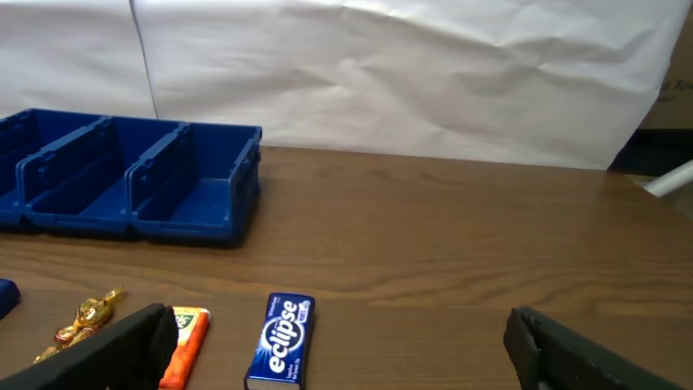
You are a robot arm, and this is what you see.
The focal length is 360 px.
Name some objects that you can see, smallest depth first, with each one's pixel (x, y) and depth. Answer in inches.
blue eclipse mint tin: [280, 355]; 9.6 in
gold wrapped candy: [91, 315]; 10.7 in
dark blue object: [60, 170]; 14.4 in
blue plastic bin: [77, 180]; 15.4 in
blue plastic bin: [200, 181]; 18.8 in
white pole: [681, 176]; 23.9 in

